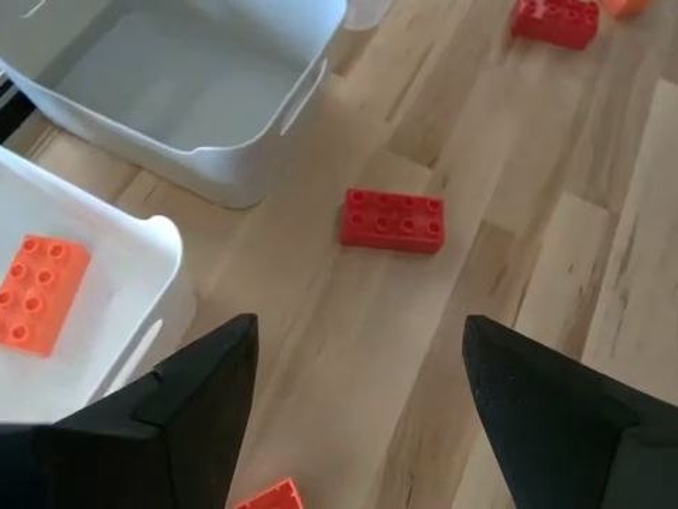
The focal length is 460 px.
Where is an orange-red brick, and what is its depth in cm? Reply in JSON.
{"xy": [33, 294], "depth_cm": 24.5}
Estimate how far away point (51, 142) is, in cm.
31.1
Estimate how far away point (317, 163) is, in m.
0.317
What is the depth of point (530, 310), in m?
0.287
